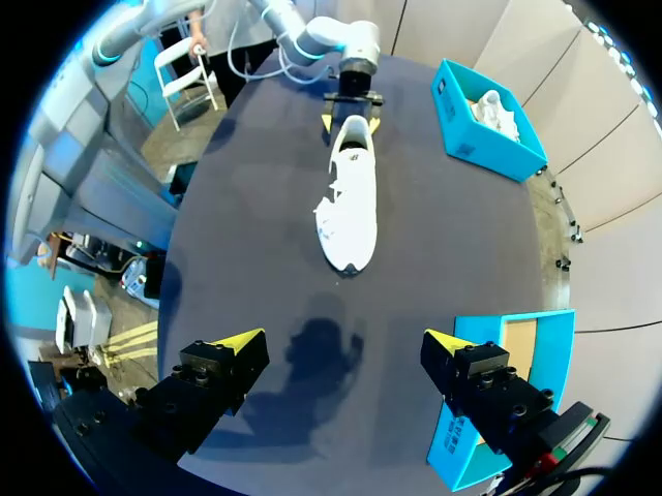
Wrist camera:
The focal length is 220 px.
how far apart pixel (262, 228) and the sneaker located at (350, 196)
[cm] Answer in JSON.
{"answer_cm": 18.6}

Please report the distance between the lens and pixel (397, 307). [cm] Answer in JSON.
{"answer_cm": 39.3}

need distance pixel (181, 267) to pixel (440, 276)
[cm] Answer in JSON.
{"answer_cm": 54.8}

